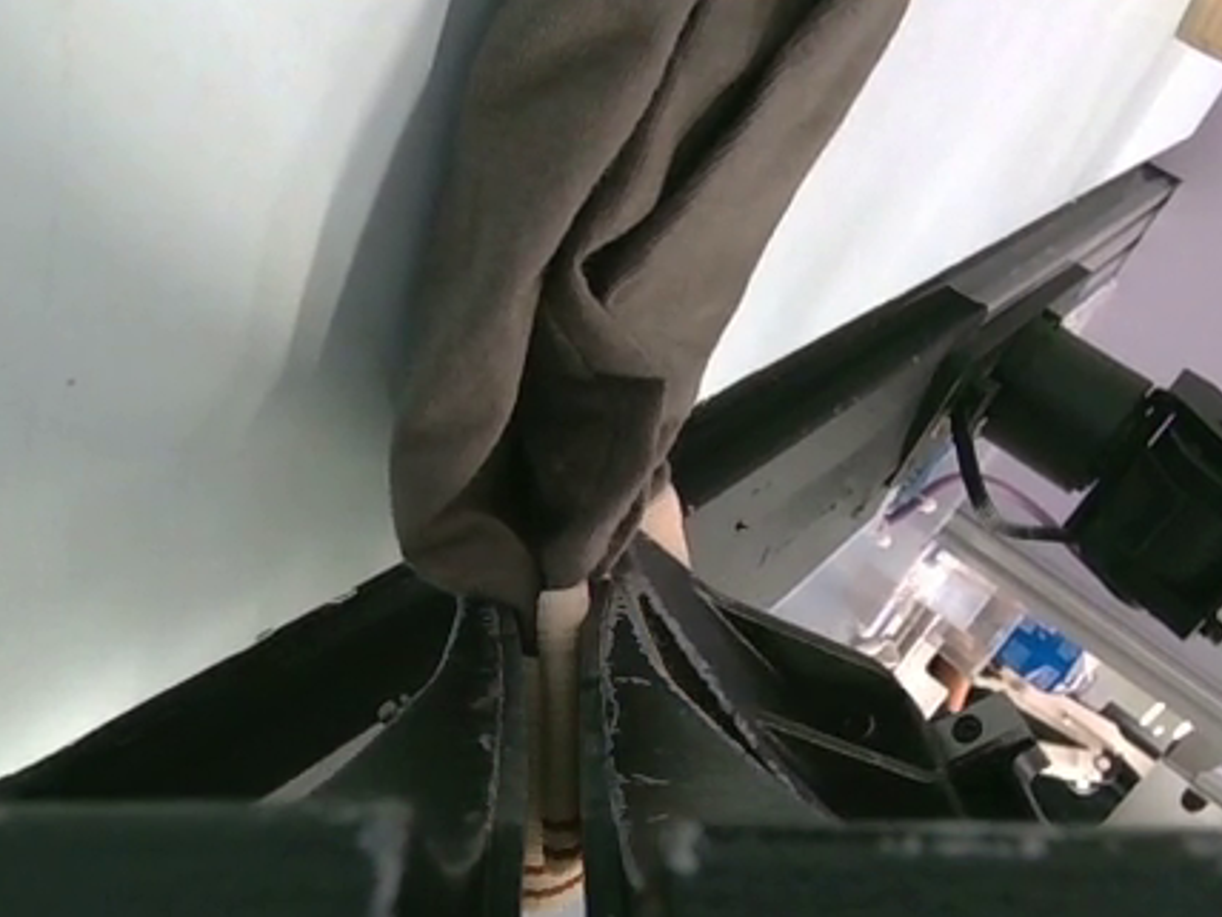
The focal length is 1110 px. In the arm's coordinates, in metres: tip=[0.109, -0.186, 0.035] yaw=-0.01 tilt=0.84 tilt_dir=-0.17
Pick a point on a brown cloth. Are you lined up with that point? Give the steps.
Brown cloth: pixel (678, 147)
Going straight down, the gripper lands at: (398, 470)
Offset right in the image ≈ 0.048 m
Offset up in the image ≈ 0.035 m
Image right, in the arm's axes = (cos(yaw), sin(yaw)) = (cos(-0.01), sin(-0.01)) = (1.000, -0.010)
Image up, in the arm's axes = (-sin(yaw), cos(yaw)) = (0.010, 1.000)
Move = offset right × image right + offset up × image up = 0.048 × (1.000, -0.010) + 0.035 × (0.010, 1.000) = (0.048, 0.035) m
Target = tip + move = (0.109, -0.186) + (0.048, 0.035) = (0.157, -0.151) m
Distance to move = √(0.048² + 0.035²) = 0.059 m
Lined up (within 0.02 m)? 0.059 ≥ 0.02, so no
